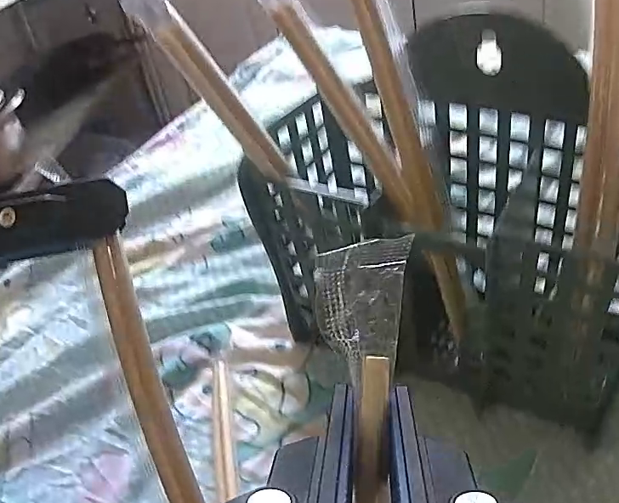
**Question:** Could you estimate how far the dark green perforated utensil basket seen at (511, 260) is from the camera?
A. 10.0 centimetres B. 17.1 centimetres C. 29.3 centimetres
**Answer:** B

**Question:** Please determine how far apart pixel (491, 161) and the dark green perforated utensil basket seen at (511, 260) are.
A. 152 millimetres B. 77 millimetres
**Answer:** B

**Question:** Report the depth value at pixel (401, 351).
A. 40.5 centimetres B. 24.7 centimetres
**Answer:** B

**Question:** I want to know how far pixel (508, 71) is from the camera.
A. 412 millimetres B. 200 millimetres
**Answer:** B

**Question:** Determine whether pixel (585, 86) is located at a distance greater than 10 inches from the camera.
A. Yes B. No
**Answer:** B

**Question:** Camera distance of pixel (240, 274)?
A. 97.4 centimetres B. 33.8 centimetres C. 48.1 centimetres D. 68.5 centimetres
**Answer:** B

